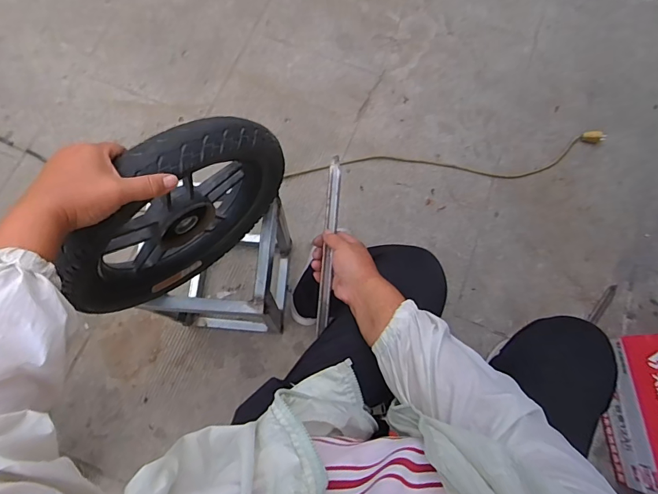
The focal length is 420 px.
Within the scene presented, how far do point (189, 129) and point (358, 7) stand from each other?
106.8cm

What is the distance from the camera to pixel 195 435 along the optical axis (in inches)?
14.02

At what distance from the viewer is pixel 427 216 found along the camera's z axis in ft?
3.605

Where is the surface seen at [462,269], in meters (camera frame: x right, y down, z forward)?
(0.344, 0.057, 1.075)

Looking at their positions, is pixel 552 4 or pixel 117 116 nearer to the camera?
pixel 117 116

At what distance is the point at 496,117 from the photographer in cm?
118.3

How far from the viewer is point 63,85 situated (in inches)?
46.13

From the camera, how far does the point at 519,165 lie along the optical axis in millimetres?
1152

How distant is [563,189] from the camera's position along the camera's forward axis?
3.838 feet

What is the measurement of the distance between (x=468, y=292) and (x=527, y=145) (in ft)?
1.499

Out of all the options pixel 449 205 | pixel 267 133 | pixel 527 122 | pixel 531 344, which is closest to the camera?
pixel 267 133

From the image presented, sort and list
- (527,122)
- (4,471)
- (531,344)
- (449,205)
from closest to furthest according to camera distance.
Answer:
(4,471)
(531,344)
(449,205)
(527,122)

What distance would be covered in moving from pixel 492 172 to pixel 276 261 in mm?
659

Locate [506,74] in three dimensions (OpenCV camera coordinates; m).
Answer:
(0.518, -0.501, 1.211)

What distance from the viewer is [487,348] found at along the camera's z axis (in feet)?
3.353

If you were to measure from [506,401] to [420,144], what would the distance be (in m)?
0.885

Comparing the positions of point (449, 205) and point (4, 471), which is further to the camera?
point (449, 205)

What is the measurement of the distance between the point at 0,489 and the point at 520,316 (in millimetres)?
1030

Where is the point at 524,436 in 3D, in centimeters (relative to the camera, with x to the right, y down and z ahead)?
(16.9, 16.3, 35.9)

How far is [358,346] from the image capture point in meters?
0.523

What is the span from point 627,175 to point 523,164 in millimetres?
311

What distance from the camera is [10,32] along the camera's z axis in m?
1.226

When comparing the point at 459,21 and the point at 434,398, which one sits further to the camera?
the point at 459,21
